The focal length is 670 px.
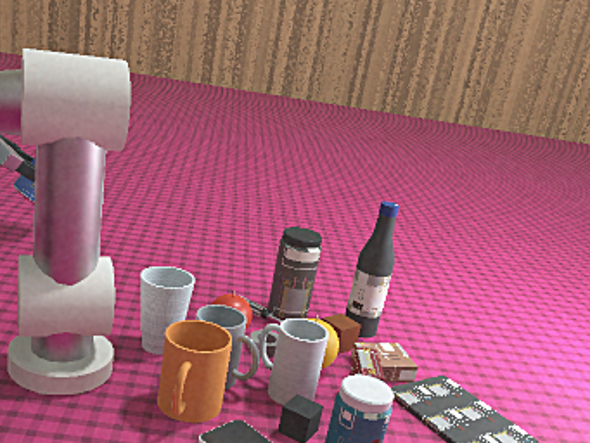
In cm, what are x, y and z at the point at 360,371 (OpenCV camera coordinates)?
(8.9, 20.3, 90.5)

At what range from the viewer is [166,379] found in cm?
82.6

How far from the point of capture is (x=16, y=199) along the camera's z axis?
1.500 meters

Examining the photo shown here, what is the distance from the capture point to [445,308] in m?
1.345

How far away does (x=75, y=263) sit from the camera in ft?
2.651

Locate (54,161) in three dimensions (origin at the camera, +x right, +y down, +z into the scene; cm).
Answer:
(-27.7, -6.8, 76.7)

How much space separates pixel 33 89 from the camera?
720 mm

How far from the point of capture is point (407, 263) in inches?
61.36

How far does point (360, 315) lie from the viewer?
3.750 ft

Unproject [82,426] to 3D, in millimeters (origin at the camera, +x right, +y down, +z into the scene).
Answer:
(-257, 248, 782)

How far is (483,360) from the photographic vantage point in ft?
3.794

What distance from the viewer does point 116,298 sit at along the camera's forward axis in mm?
1124
